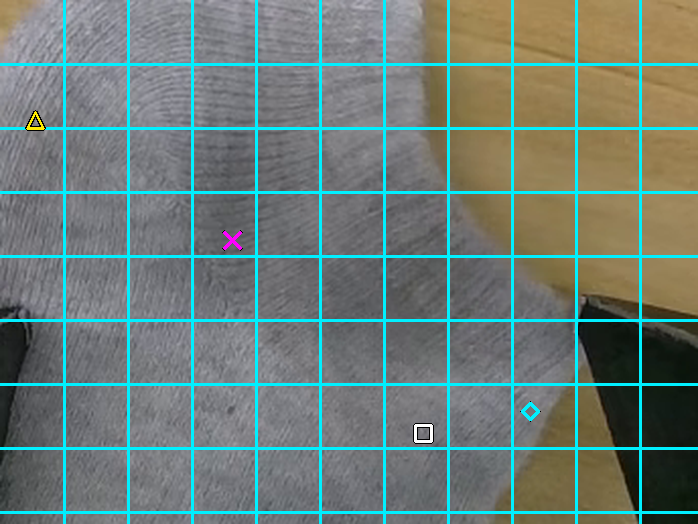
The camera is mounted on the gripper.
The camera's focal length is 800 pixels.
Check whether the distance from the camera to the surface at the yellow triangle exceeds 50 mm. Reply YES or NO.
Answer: YES.
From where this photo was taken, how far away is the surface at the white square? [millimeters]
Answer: 102
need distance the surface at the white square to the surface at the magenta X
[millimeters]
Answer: 34
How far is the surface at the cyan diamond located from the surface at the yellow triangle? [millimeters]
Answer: 71
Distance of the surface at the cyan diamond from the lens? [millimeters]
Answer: 105
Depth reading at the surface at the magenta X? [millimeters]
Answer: 98
